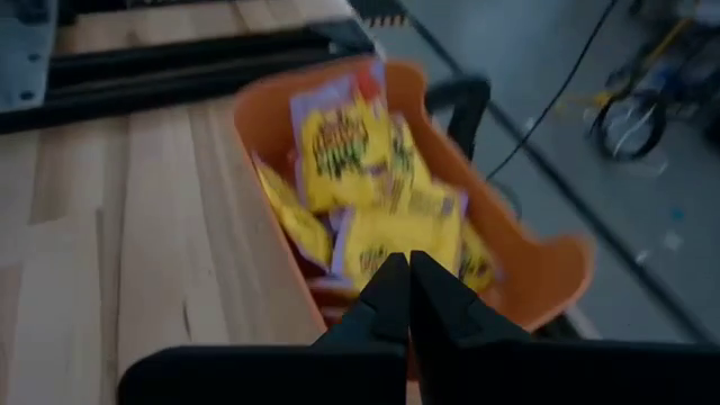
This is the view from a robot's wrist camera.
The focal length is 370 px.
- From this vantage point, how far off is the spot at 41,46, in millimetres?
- I'd say 328 mm.
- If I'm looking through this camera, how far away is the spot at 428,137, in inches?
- 11.0 in from the camera.
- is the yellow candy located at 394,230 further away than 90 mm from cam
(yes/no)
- yes
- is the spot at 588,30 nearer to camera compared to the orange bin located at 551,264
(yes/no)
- no
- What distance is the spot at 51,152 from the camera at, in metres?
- Its depth is about 0.291 m.
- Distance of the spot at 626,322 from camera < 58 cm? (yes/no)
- no
